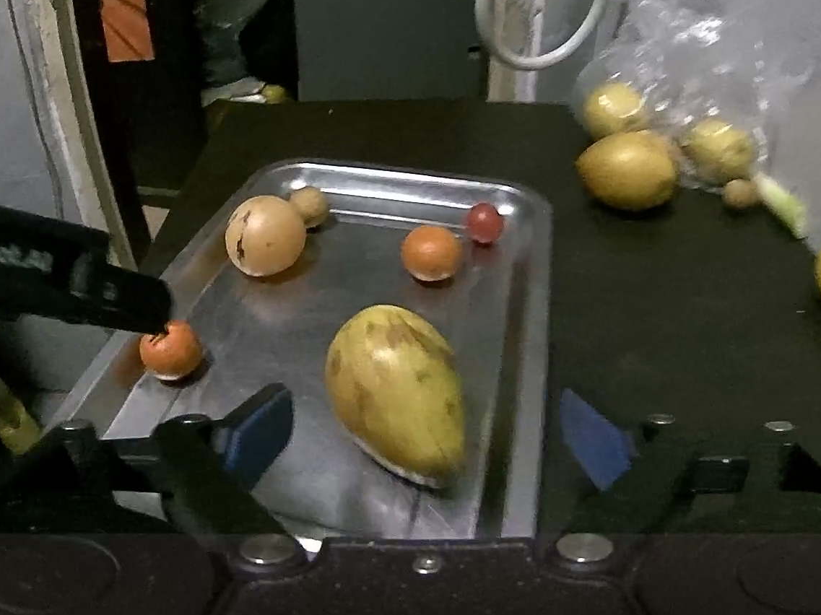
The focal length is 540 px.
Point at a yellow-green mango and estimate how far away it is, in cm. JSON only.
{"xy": [396, 400], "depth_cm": 18.5}
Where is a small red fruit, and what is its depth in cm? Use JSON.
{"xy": [484, 222], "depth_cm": 32.3}
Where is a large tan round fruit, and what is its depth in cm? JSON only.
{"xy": [265, 234], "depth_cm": 28.5}
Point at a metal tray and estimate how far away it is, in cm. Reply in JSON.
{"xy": [533, 343], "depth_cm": 24.8}
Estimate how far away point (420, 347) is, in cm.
19.5
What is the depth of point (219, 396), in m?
0.23
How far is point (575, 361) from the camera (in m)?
0.26
